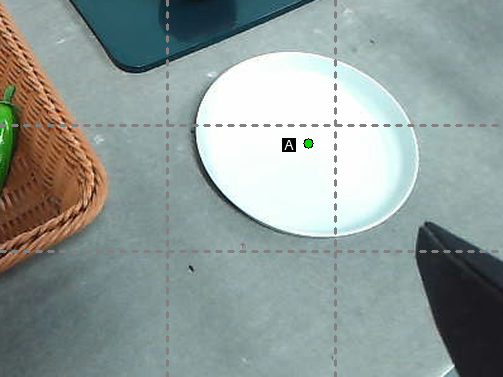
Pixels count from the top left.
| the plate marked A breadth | 7.4 in |
